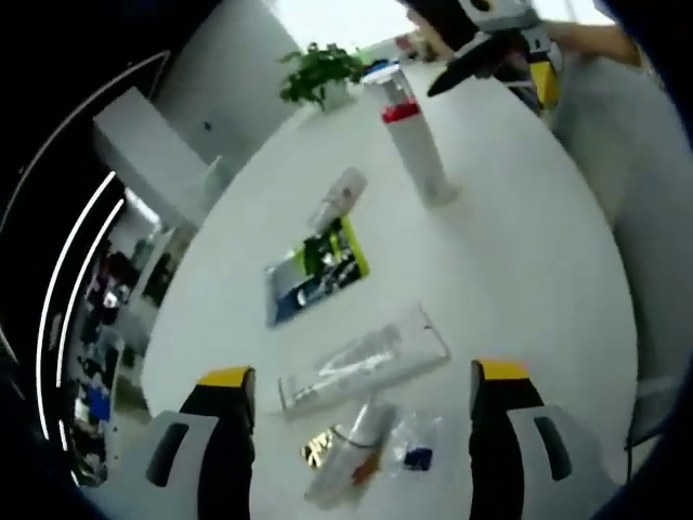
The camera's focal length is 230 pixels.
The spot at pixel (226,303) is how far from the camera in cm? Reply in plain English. The z-distance from the camera to the spot at pixel (226,303) is 39 centimetres.
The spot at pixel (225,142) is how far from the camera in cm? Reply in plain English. The z-distance from the camera to the spot at pixel (225,142) is 259 centimetres.
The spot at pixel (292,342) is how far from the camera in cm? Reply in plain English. The z-distance from the camera to the spot at pixel (292,342) is 26 centimetres.
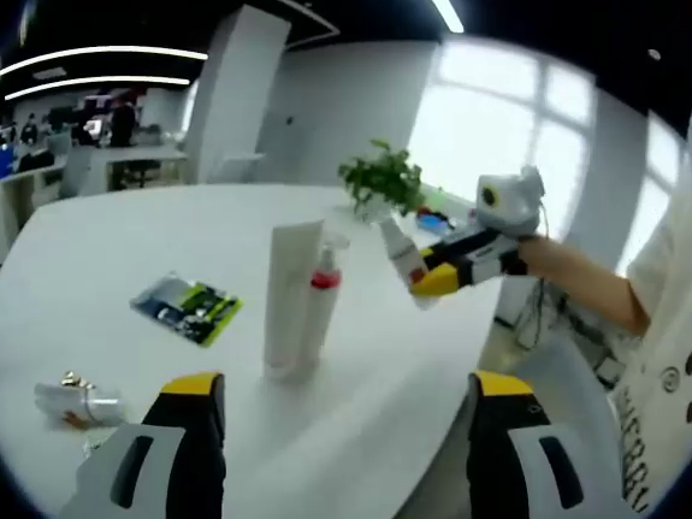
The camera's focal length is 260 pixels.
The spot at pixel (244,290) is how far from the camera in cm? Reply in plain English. The z-distance from the camera to the spot at pixel (244,290) is 41 centimetres.
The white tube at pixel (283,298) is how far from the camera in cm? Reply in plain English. The z-distance from the camera to the white tube at pixel (283,298) is 22 centimetres.
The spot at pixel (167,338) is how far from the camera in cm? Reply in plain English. The z-distance from the camera to the spot at pixel (167,338) is 26 centimetres.
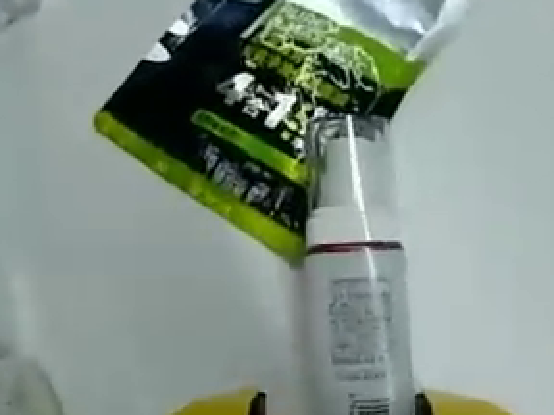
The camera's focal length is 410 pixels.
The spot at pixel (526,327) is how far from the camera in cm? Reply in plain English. The z-distance from the camera to the spot at pixel (526,327) is 12 centimetres.
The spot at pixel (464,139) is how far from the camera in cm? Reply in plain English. The z-distance from the camera to the spot at pixel (464,139) is 14 centimetres.
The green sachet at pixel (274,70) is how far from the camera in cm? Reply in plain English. The z-distance from the camera to the green sachet at pixel (274,70) is 16 centimetres.
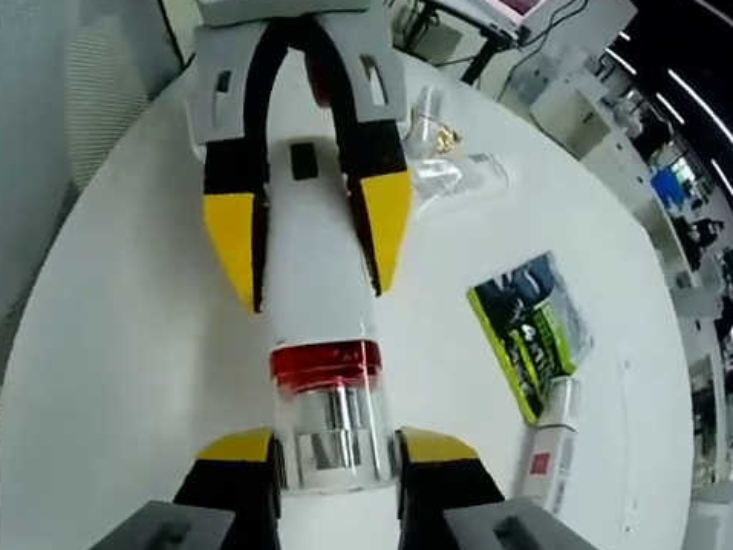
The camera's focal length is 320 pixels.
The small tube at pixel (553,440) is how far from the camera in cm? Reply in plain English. The z-distance from the camera to the small tube at pixel (553,440) is 18 centimetres.
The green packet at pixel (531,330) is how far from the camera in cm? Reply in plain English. The z-distance from the camera to the green packet at pixel (531,330) is 25 centimetres.
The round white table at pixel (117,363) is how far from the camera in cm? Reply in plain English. The z-distance from the camera to the round white table at pixel (117,363) is 12 centimetres.
